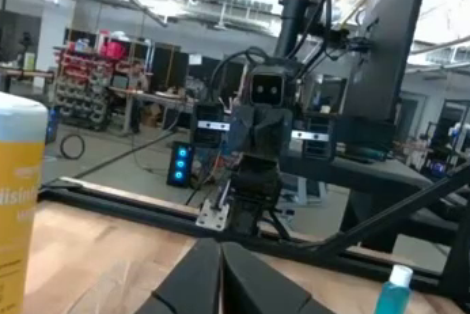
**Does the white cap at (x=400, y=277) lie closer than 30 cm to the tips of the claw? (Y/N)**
N

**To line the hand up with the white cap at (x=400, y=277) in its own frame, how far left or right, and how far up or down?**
right by 21.5 cm and down by 18.9 cm

